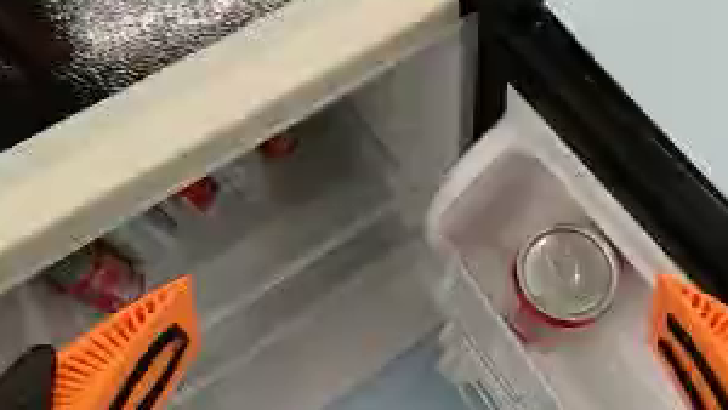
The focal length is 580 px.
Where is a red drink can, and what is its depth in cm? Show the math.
Position in the image: (564, 280)
Edges: (563, 330), (569, 223)
Apparent size = sqrt((569 - 563)^2 + (330 - 223)^2) = 107 px
Physical size: about 5.5 cm
Depth = focal length * physical size / apparent size = 580 * 5.5 / 107 = 29.8 cm
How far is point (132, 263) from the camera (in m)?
0.598
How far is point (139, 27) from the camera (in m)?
0.301
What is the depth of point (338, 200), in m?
0.671
